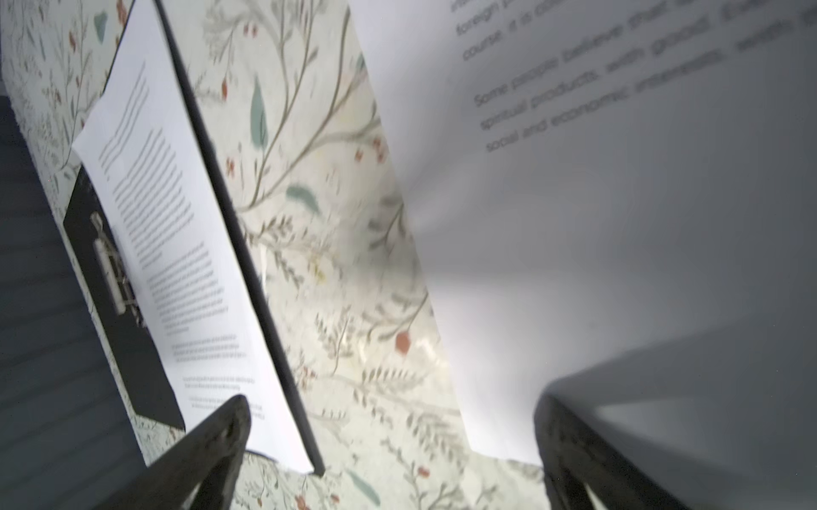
To line the gripper up with the white paper sheet at (134, 145), it needs to move eight inches to the left.
Along the gripper's pointing direction, the white paper sheet at (134, 145) lies ahead of the fingertips by seven inches.
Judging by the wrist camera, the tool tip reaches alignment with the white paper sheet at (134, 145) by moving up.
